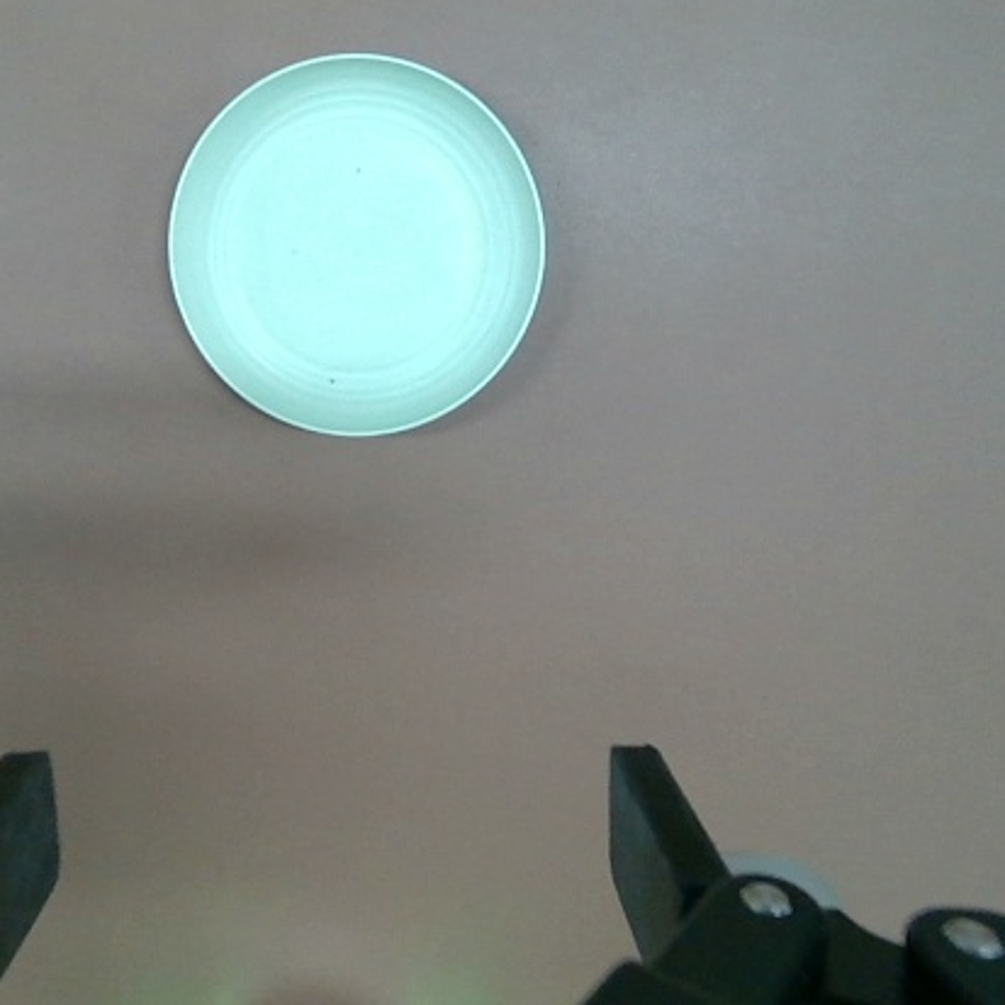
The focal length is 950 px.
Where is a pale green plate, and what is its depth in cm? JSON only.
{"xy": [358, 237], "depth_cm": 57.5}
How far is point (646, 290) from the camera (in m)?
0.579
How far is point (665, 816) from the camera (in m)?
0.124
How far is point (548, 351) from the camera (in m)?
0.587
